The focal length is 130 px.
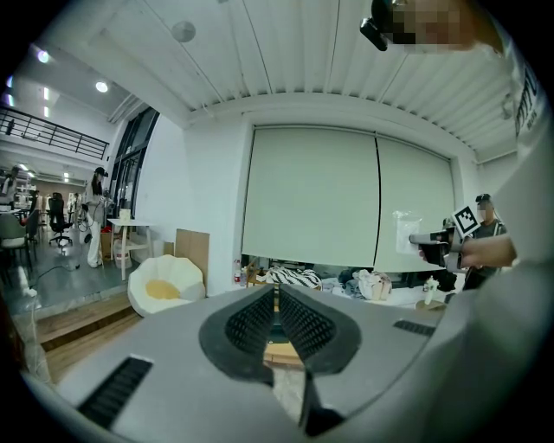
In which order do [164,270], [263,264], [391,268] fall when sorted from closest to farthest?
[164,270], [391,268], [263,264]

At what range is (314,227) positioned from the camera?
5.174 ft

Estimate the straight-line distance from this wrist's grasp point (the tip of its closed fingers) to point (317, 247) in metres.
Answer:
1.562

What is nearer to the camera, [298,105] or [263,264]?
[298,105]

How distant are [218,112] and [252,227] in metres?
1.737

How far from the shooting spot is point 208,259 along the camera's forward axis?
1560 mm

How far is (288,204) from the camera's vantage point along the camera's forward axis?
5.327ft

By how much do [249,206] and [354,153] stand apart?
1581 millimetres

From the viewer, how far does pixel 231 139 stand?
60.35 inches

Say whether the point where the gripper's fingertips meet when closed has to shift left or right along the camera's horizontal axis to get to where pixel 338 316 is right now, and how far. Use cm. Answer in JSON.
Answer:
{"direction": "right", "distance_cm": 2.8}

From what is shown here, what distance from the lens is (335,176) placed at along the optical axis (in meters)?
1.539

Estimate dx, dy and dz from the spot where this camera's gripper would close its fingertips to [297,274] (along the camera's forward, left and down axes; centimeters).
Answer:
(119.0, -19.6, 50.7)

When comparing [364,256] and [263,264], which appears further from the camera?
[263,264]

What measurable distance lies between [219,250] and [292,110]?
80.23 inches

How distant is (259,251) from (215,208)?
2.603 ft

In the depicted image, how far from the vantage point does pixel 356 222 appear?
4.931 feet

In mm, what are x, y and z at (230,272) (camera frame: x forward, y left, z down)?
(1509, 582, 645)

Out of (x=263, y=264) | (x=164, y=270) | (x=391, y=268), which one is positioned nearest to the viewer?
(x=164, y=270)

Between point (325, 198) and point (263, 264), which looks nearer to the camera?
point (325, 198)

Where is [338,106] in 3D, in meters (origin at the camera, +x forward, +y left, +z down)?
(1.249, -0.770, -1.443)

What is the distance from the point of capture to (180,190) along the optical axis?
165.4 centimetres

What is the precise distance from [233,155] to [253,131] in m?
0.534

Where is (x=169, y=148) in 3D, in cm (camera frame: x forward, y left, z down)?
(172.5, 189.5, -127.4)

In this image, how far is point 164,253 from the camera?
1.632 m

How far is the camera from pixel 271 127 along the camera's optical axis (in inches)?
64.83

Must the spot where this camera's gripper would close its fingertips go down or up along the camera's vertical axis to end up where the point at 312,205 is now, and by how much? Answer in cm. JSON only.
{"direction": "up", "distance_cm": 24.6}

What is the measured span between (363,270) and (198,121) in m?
3.272
